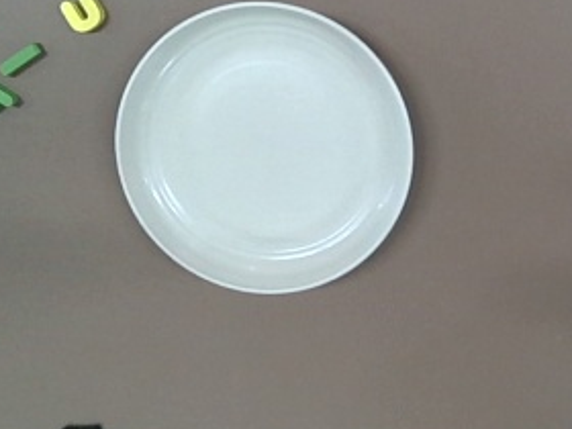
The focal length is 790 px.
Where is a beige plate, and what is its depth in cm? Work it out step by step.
Position in the image: (264, 146)
Endpoints: (115, 148), (413, 148)
Apparent size = 413 - 115 = 298 px
Actual size: about 20.0 cm
Distance from the camera = focal length * actual size / apparent size = 790 * 20.0 / 298 = 53.0 cm
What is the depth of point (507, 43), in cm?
52.8
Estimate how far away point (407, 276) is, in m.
0.567
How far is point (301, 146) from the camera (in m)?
0.543
